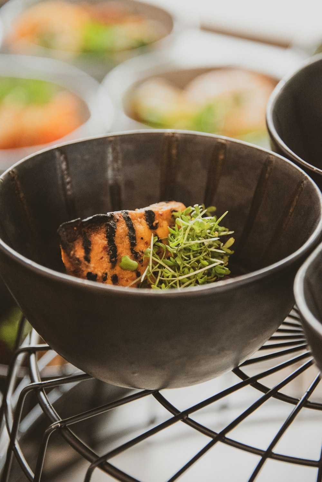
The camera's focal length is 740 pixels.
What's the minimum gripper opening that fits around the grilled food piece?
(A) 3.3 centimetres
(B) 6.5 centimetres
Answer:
(A) 3.3 centimetres
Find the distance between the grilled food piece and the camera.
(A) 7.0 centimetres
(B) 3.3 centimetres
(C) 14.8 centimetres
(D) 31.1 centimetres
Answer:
(D) 31.1 centimetres
